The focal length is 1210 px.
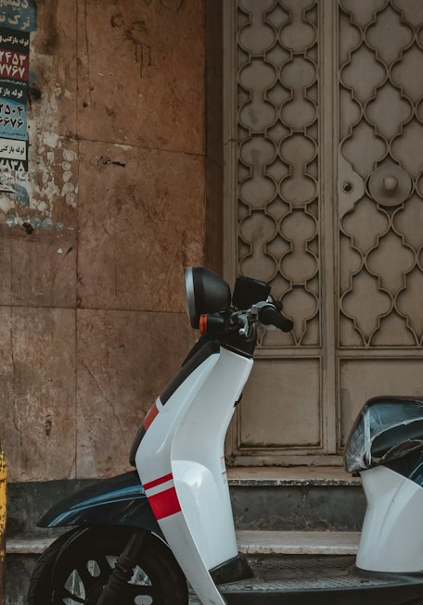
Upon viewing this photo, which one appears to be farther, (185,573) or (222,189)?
(222,189)

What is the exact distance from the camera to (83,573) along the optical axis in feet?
15.6

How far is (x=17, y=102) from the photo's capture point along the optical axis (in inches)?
255

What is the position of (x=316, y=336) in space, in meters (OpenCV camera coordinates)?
(0.63, 0.20, 7.21)

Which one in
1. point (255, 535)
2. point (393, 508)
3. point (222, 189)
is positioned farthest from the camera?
point (222, 189)

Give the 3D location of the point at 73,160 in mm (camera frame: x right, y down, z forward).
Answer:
(-745, -770, 6611)

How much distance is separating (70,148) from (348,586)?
10.1 feet

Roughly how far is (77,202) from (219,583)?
105 inches

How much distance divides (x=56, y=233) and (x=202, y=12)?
5.12 ft

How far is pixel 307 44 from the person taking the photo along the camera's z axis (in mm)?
7282

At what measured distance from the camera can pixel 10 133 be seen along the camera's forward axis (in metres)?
6.46

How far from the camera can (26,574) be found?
19.7 feet

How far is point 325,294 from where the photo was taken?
718cm

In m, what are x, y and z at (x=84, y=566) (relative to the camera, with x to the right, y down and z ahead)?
(-0.49, 1.03, 4.76)

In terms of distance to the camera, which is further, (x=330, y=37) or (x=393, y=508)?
(x=330, y=37)

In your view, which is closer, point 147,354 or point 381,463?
point 381,463

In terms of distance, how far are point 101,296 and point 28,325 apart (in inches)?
17.1

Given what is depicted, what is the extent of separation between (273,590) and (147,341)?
8.01ft

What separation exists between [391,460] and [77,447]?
243 centimetres

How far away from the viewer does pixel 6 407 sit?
6.40 meters

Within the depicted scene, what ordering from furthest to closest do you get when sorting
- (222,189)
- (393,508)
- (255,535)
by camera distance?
(222,189), (255,535), (393,508)

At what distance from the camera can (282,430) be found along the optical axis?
720 centimetres

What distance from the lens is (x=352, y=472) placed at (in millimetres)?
4669
